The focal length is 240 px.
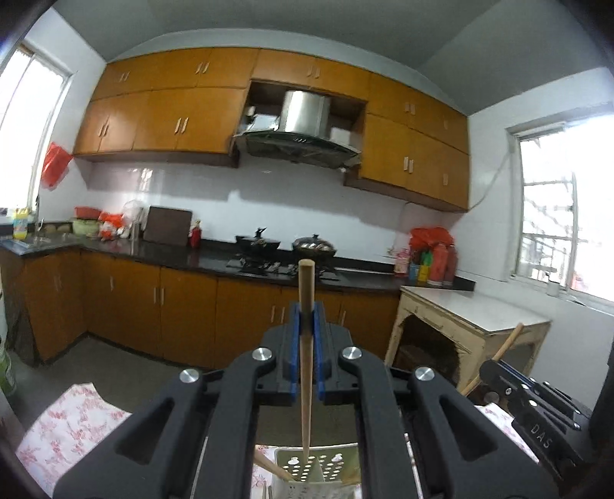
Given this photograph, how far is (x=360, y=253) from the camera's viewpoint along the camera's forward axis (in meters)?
1.977

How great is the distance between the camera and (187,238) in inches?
67.23

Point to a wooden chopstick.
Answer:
(306, 369)

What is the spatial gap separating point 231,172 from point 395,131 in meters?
1.333

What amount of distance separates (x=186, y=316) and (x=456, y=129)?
2614 millimetres

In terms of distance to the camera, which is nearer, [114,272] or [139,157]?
[114,272]

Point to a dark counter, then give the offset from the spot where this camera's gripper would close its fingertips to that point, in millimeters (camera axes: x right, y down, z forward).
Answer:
(215, 261), offset (-582, 36, 1304)

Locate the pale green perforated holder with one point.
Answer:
(326,466)

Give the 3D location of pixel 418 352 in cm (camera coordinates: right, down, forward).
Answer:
(67.2, 61.5, 120.7)

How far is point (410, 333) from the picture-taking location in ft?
4.720

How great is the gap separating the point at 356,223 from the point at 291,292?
2.988 feet

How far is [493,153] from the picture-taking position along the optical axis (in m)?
1.380

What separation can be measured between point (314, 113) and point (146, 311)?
5.835ft

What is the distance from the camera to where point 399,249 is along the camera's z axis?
203.2 centimetres

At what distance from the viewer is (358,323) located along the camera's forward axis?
1.439 metres

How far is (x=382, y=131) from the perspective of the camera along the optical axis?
1.524 meters

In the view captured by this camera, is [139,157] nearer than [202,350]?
No

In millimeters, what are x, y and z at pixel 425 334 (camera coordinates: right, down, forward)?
(864, 611, 1485)

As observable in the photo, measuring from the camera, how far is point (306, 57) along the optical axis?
136.5 cm

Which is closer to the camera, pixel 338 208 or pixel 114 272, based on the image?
pixel 114 272
